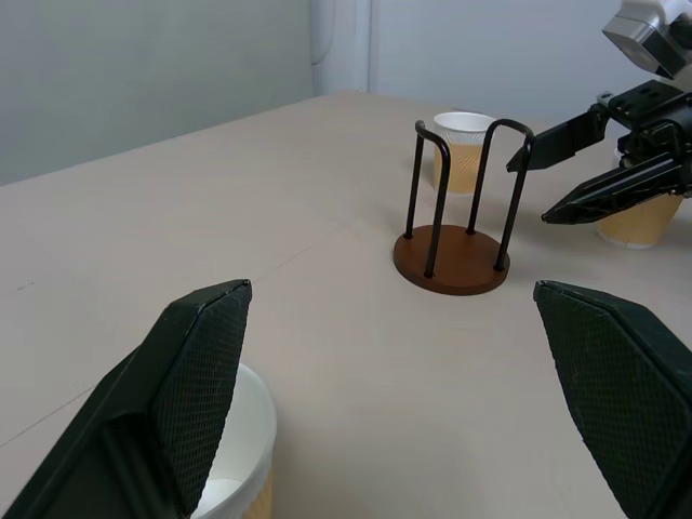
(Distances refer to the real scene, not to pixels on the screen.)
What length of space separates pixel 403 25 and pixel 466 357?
854mm

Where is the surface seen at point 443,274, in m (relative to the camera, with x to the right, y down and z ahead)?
(0.081, 0.010, 0.348)

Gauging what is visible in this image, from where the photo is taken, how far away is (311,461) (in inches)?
8.75

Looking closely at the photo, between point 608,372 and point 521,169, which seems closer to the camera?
point 608,372

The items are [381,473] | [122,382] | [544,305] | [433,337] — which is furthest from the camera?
[433,337]

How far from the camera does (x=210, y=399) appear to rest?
3.01 inches

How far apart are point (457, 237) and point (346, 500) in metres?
0.257

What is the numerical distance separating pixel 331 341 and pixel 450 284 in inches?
4.24

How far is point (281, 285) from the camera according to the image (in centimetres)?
35.0

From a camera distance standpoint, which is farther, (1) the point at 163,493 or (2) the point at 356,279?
(2) the point at 356,279

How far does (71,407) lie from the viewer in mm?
256

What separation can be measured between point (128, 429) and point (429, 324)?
0.267m

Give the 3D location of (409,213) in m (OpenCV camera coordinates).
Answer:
(0.060, -0.046, 0.401)

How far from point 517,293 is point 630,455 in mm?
281

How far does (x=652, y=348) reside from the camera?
65mm

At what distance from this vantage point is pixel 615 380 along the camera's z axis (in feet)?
0.235

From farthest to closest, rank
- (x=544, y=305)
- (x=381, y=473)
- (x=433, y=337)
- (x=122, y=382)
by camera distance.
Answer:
(x=433, y=337)
(x=381, y=473)
(x=544, y=305)
(x=122, y=382)

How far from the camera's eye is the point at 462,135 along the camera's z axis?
44.0 centimetres

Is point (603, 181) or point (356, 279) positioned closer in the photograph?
point (603, 181)

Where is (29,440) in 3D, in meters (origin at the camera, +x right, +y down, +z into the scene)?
(-0.184, 0.105, 0.242)

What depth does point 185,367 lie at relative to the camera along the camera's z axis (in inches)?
2.61

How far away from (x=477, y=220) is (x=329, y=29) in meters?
0.783

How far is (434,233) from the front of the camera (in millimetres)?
344
